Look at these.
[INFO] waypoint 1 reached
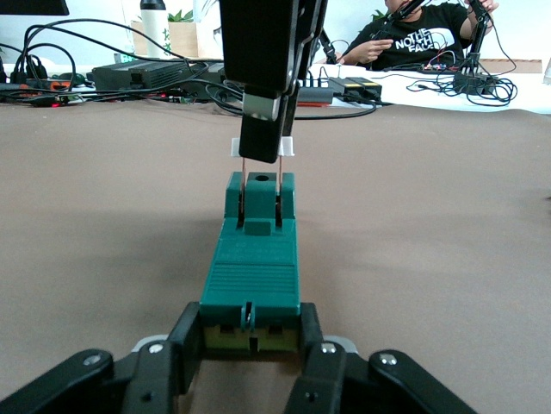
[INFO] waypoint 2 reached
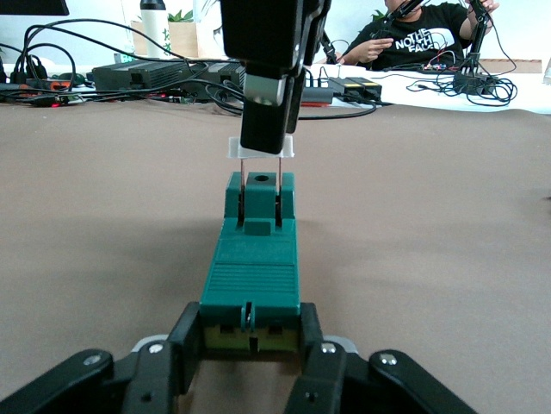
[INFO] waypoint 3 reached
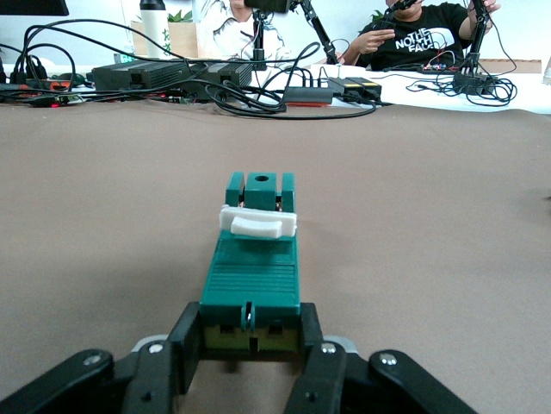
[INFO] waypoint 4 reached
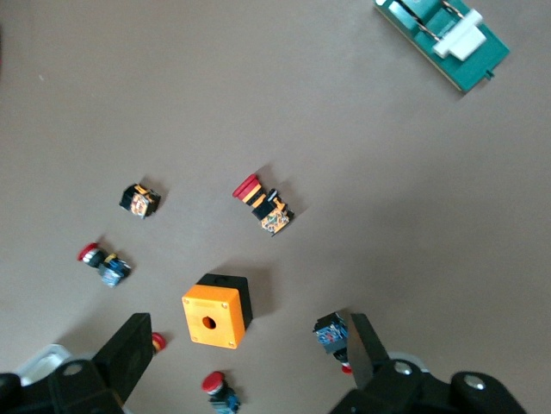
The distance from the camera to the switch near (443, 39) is 274 millimetres.
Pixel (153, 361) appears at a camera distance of 632 millimetres.
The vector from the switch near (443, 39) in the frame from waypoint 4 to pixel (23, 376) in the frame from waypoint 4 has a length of 879 millimetres.
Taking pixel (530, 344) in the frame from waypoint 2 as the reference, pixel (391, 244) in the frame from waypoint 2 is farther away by 72 millimetres.
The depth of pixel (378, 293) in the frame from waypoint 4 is 430 millimetres.
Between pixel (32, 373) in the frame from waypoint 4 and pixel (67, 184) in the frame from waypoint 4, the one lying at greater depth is pixel (32, 373) in the frame from waypoint 4.
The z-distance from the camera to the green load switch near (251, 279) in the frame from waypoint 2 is 152 millimetres.
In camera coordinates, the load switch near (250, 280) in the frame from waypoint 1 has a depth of 152 millimetres.
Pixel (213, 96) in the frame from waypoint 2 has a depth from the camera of 574 millimetres.
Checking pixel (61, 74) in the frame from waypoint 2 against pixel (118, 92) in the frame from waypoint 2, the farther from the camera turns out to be pixel (61, 74) in the frame from waypoint 2.
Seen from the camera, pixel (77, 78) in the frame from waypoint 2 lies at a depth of 807 millimetres.
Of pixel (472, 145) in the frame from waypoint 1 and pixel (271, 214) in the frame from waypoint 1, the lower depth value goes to pixel (271, 214) in the frame from waypoint 1.
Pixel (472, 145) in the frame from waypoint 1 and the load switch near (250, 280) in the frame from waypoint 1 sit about 395 millimetres from each other.
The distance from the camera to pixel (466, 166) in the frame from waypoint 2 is 360 millimetres.
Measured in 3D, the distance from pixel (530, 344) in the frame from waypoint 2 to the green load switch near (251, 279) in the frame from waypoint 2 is 135 millimetres.
